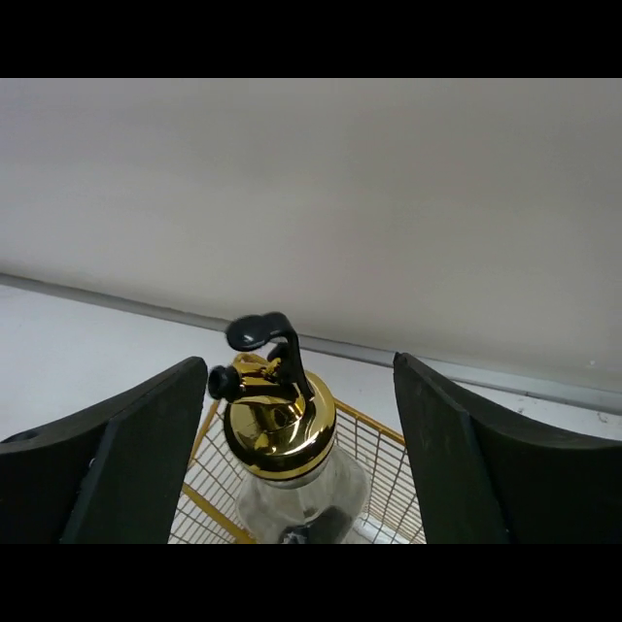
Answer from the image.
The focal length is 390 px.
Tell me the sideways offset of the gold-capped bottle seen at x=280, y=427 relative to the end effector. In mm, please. 4 millimetres to the left
